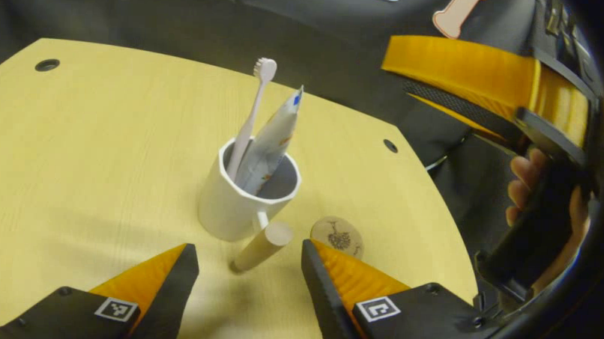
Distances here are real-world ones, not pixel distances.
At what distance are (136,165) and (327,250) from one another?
254 millimetres

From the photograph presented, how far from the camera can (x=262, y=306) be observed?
0.747ft

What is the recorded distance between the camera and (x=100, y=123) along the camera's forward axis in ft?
0.821

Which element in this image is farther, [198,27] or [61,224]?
[198,27]

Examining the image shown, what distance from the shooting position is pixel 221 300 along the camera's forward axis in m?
0.211

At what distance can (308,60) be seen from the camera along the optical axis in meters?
0.548

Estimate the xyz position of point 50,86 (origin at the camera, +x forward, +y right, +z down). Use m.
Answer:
(0.223, -0.445, -0.162)

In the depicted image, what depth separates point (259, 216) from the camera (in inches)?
7.79

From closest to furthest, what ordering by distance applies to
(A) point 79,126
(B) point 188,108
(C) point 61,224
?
(C) point 61,224 < (A) point 79,126 < (B) point 188,108

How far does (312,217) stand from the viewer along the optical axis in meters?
0.341

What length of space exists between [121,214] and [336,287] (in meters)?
0.238

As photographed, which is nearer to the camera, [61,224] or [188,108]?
[61,224]

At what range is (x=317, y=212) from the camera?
350 millimetres

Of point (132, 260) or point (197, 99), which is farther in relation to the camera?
point (197, 99)

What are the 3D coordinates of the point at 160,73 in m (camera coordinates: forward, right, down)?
(0.383, -0.277, -0.218)

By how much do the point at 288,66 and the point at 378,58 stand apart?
0.246 meters

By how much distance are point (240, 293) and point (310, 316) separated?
0.312 ft

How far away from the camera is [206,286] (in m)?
0.214

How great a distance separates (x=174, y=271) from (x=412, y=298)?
0.382 ft

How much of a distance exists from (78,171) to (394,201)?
530 millimetres

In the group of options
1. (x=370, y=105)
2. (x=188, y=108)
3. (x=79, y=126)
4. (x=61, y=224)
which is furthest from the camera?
(x=370, y=105)

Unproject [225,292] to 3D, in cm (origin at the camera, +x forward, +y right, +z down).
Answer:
(22.0, -7.3, 15.4)

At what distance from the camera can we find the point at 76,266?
139 mm
